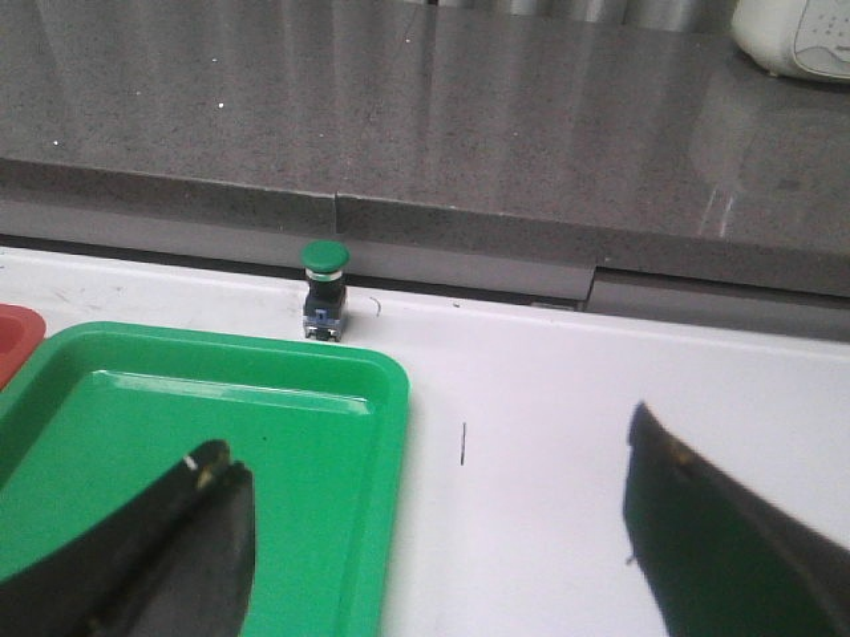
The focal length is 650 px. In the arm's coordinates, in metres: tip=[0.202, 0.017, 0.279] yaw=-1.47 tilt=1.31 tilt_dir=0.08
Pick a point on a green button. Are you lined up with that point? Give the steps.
Green button: at (324, 285)
Going straight down, the gripper lands: below the picture
Error right in the picture ~ -0.071 m
Error up in the picture ~ 0.342 m
Picture right, in the arm's axes = (cos(yaw), sin(yaw)) = (cos(-1.47), sin(-1.47)) = (0.101, -0.995)
Picture up, in the arm's axes = (-sin(yaw), cos(yaw)) = (0.995, 0.101)
Move = error right * picture right + error up * picture up = -0.071 * (0.101, -0.995) + 0.342 * (0.995, 0.101) = (0.333, 0.105) m
Goal = tip + move = (0.202, 0.017) + (0.333, 0.105) = (0.535, 0.122) m
Length of the move = sqrt(0.333**2 + 0.105**2) = 0.349 m
Lined up (within 0.02 m)? 0.349 >= 0.02, so no
